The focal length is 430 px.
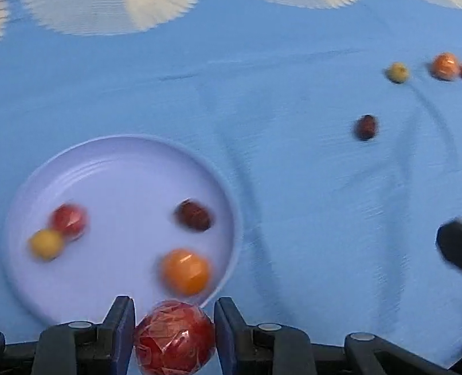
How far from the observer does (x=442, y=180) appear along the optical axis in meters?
0.434

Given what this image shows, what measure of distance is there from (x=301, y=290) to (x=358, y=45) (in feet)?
1.257

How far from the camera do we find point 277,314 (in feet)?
1.087

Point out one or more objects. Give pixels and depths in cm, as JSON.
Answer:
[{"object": "dark fruit", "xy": [366, 126], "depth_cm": 45.6}, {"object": "pale lilac plate", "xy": [29, 216], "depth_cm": 34.5}, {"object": "blue bed sheet", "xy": [304, 222], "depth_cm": 38.6}, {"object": "small red fruit", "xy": [69, 219], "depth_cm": 33.8}]

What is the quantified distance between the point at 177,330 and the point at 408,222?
33.0 centimetres

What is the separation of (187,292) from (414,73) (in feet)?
1.441

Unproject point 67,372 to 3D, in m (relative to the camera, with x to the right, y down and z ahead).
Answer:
(-0.032, 0.037, 0.074)

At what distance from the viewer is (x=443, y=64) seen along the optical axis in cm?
53.3

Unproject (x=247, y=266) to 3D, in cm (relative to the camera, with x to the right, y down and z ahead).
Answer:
(1.4, 6.6, 35.2)

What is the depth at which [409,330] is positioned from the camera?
331 mm

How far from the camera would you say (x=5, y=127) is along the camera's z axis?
42.6 centimetres

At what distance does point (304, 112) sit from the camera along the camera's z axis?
0.475 meters

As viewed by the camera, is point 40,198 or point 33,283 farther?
point 40,198

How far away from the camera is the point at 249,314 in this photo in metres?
0.329

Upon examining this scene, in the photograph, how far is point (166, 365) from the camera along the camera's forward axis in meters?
0.125

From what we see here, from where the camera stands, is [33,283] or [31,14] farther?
[31,14]

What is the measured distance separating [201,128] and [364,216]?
0.189 m

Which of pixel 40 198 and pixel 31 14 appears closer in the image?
pixel 40 198
